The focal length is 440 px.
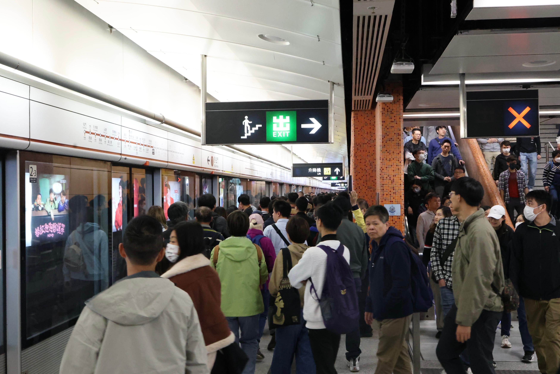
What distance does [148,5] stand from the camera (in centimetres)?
473

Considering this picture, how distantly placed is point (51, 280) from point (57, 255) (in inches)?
10.0

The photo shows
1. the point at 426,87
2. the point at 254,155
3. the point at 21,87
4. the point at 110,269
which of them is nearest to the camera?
the point at 21,87

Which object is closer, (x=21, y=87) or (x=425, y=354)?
(x=21, y=87)

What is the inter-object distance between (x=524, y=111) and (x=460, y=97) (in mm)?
880

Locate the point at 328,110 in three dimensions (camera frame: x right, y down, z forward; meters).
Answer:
(0.71, -1.12, 6.36)

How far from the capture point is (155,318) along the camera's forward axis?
5.32 feet

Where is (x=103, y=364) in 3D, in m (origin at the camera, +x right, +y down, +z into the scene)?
(-0.62, 0.63, 1.54)

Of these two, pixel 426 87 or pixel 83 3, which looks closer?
pixel 83 3

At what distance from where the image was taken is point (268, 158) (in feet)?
56.5

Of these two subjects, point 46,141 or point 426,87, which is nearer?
point 46,141

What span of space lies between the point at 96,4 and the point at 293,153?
63.5 feet

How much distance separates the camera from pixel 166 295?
1.64 m

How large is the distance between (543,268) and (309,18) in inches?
131

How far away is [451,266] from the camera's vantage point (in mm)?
3277

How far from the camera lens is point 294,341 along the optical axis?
11.5 ft

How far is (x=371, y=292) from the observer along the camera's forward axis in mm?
3328

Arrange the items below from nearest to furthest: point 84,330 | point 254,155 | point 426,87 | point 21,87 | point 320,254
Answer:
point 84,330 → point 320,254 → point 21,87 → point 426,87 → point 254,155

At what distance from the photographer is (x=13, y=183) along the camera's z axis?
12.5 ft

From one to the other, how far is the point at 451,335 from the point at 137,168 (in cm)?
522

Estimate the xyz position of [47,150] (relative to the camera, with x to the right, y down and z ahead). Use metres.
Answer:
(-2.20, -0.35, 4.14)

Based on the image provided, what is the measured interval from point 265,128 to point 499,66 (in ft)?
11.4

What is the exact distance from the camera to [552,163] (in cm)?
1000
